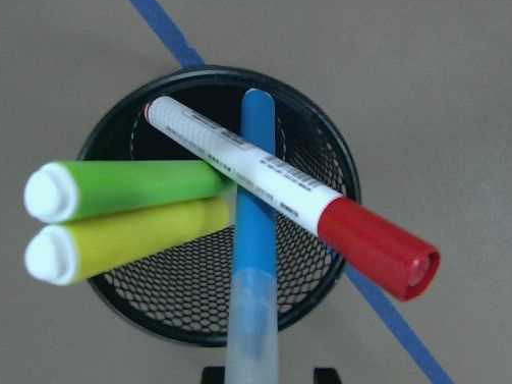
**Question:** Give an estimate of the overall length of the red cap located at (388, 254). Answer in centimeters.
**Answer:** 3.2 cm.

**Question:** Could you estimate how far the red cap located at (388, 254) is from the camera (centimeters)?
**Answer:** 11.7 cm.

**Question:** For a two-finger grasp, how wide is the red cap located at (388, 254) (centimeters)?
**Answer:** 1.5 cm.

